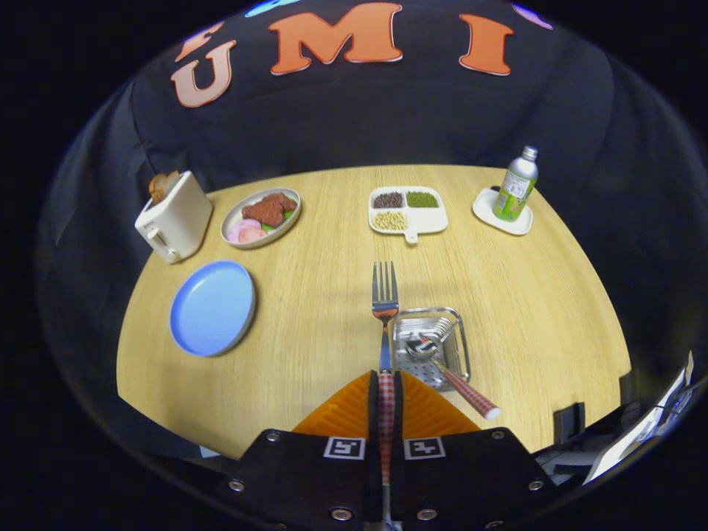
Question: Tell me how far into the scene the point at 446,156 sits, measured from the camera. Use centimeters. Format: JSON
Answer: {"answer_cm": 63.5}

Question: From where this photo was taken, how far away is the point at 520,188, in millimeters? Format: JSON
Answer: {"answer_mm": 342}

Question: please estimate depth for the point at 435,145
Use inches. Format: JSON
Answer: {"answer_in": 24.0}

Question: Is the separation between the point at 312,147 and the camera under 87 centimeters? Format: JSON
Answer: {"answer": true}

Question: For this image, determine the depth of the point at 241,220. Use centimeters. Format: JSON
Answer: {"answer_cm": 55.1}

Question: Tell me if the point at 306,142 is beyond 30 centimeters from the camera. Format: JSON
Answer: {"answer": true}

